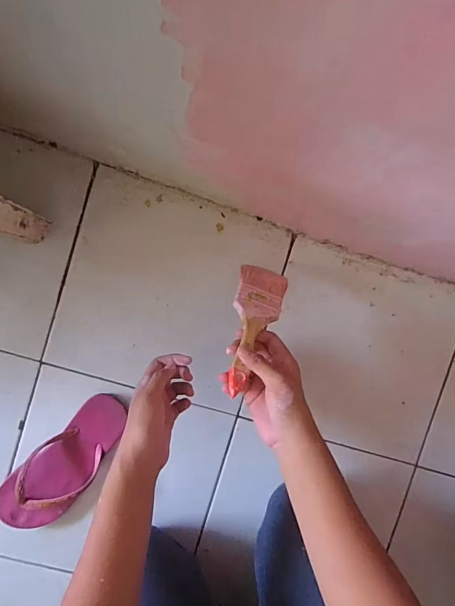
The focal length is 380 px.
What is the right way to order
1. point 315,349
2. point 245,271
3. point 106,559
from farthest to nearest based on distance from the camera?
point 315,349
point 245,271
point 106,559

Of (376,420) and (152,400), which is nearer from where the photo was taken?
(152,400)

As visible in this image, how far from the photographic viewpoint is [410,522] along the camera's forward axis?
0.832 metres

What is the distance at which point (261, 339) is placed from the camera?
475 millimetres

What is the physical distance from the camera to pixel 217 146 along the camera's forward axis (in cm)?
38.0

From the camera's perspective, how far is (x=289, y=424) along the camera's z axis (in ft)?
1.314

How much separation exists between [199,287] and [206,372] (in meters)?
0.126

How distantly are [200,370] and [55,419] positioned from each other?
22.4 cm

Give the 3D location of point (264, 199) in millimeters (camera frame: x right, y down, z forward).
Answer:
(50, -141, 532)

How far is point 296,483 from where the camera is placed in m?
0.399

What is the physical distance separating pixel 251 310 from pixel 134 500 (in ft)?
0.821

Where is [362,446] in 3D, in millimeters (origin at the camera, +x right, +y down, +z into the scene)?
(212, 225, 600)

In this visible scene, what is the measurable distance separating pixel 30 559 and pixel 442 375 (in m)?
0.704

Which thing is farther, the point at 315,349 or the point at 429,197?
the point at 315,349

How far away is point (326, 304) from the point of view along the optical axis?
0.591 m

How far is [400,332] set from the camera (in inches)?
23.85

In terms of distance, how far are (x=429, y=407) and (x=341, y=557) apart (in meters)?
0.338

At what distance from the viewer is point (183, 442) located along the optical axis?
562mm

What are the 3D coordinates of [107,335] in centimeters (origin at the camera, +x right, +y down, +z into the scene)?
(-17.8, 4.9, 56.5)

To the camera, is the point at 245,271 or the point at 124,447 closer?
the point at 124,447

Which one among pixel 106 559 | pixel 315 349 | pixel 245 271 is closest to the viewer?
pixel 106 559

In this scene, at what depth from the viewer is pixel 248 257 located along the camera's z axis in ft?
1.884

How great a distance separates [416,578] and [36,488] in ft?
2.596
